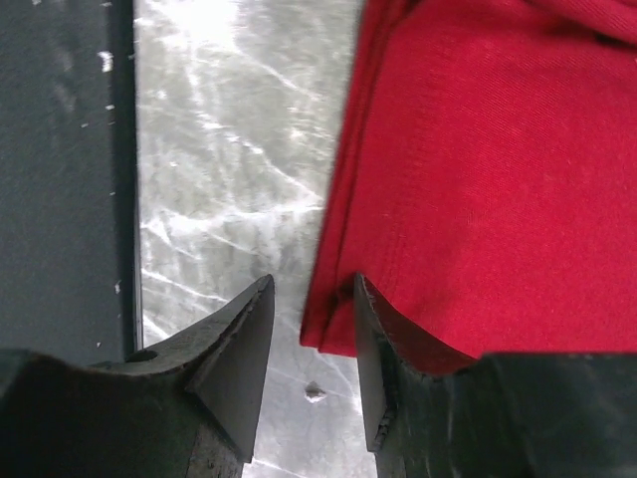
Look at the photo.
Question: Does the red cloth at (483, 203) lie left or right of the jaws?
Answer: Right.

